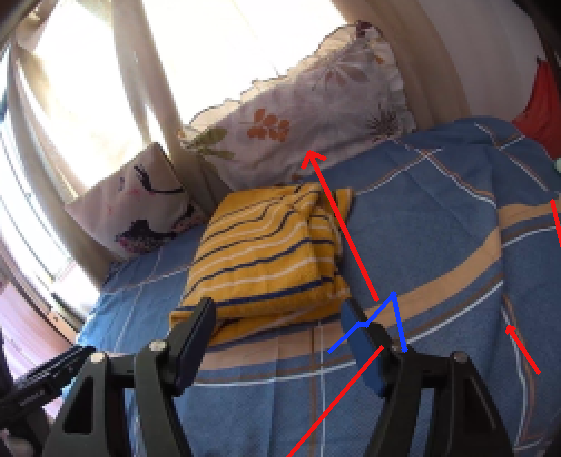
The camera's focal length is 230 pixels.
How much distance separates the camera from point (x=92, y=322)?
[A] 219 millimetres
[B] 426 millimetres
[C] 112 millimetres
B
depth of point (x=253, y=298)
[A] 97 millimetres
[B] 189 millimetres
B
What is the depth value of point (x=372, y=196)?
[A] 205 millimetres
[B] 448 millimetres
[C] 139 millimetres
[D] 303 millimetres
D
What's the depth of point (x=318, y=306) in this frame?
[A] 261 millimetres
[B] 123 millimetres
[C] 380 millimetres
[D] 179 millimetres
D
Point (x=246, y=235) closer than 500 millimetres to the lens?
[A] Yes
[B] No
A
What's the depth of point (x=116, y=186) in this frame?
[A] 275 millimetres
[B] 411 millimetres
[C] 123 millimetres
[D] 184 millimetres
B
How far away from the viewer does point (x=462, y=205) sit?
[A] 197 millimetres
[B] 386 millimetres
A
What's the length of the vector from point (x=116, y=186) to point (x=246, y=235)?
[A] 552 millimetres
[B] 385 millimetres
B
